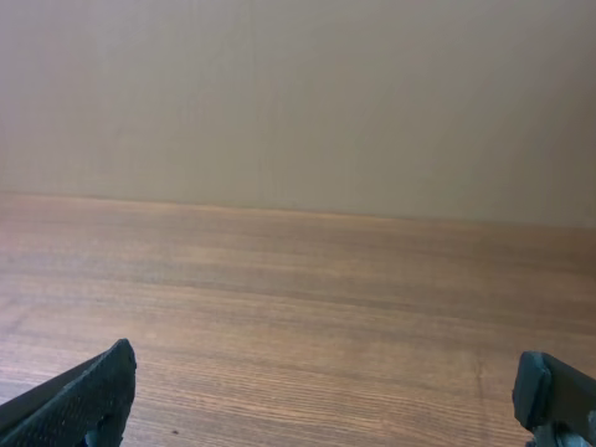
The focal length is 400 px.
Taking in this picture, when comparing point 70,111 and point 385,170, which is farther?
point 70,111

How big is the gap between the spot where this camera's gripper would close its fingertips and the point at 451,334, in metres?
0.318

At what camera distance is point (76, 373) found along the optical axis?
0.261ft

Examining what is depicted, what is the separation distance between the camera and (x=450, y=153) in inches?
22.37

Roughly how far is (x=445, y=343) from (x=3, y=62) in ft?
2.506

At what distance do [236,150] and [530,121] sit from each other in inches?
16.98

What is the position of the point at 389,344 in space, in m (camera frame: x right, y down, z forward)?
(0.085, 0.112, 0.366)

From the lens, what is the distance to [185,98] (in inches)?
24.58

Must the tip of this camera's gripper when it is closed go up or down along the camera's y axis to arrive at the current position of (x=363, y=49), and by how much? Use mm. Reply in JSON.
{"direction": "up", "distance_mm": 271}

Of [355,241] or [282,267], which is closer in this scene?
[282,267]

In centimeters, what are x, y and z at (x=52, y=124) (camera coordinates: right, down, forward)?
(-40.2, -16.3, 69.5)

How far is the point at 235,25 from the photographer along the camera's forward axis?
564 millimetres

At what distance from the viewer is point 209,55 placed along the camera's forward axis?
590mm

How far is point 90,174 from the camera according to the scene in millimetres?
720

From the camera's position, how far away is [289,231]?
585mm

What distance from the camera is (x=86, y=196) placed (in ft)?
2.429

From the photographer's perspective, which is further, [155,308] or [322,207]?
[322,207]

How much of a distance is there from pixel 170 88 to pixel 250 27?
0.509 ft

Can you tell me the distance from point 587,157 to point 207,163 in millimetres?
565

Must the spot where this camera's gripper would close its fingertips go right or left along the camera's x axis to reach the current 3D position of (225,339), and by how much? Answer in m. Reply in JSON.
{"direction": "left", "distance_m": 0.075}

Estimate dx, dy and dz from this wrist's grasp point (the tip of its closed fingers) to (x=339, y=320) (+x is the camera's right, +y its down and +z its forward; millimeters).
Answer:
(35, 63, 305)

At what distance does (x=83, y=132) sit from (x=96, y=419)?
27.71 inches

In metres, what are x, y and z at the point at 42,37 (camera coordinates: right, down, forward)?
(-0.383, -0.280, 0.636)

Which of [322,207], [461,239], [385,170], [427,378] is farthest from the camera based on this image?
[322,207]

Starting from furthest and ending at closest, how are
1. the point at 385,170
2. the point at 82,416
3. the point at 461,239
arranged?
the point at 385,170 → the point at 461,239 → the point at 82,416

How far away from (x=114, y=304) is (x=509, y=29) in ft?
1.880

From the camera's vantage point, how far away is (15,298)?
18.19 inches
